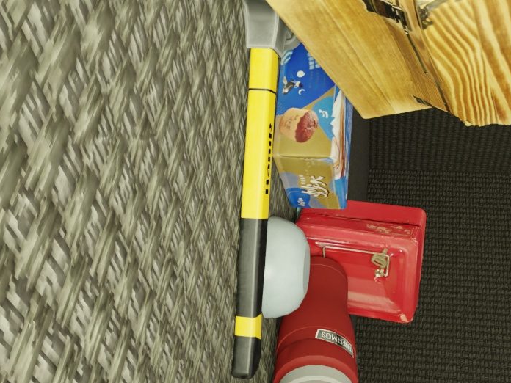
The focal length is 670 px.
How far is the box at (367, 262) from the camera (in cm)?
83.9
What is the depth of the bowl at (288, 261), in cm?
69.3
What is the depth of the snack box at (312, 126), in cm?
75.3
